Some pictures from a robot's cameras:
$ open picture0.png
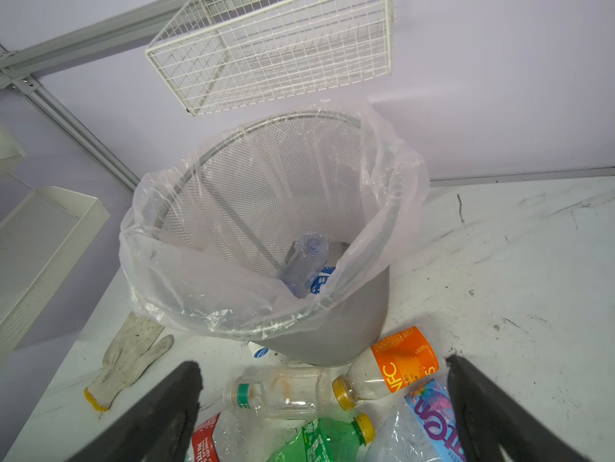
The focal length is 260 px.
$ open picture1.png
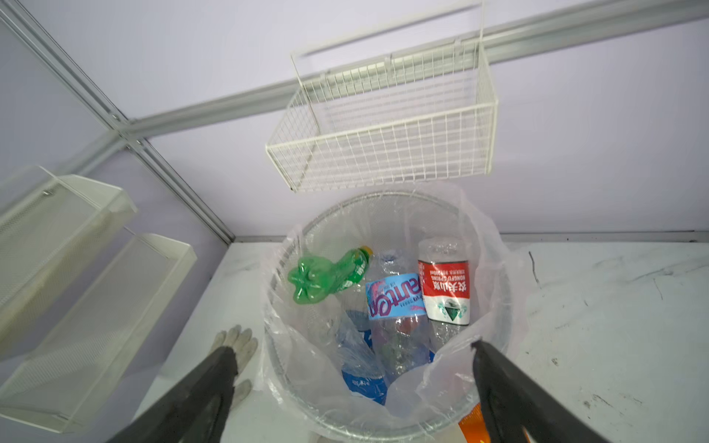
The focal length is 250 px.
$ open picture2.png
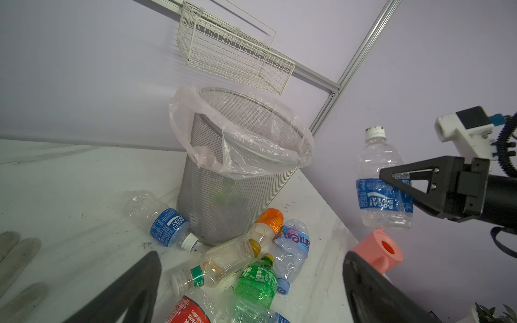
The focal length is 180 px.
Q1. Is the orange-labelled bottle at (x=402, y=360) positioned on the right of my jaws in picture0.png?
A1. Yes.

